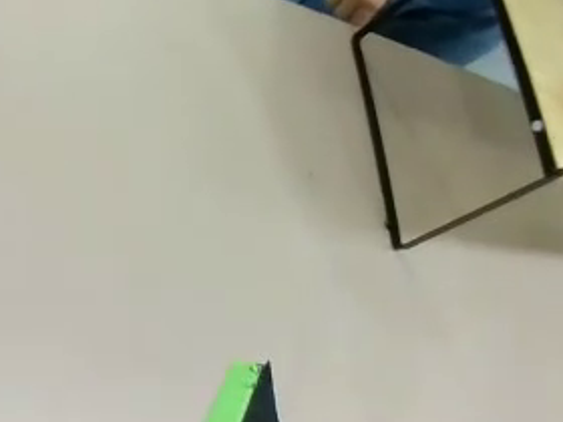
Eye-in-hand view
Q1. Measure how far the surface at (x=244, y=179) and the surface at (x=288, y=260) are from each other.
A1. 7.6 centimeters

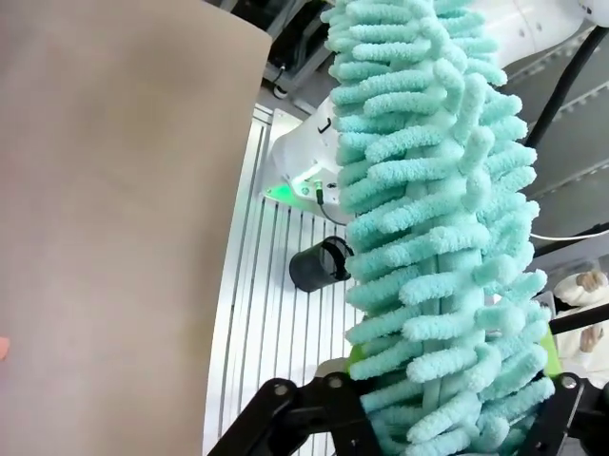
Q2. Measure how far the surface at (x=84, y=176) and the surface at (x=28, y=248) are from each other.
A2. 7.4 centimeters

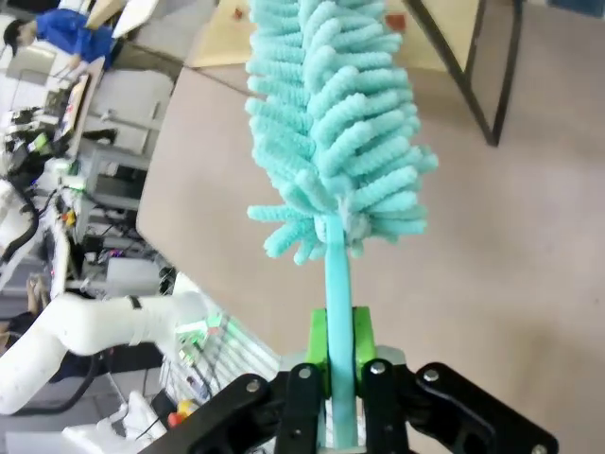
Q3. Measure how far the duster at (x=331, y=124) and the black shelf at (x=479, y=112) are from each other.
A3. 19.9 centimeters

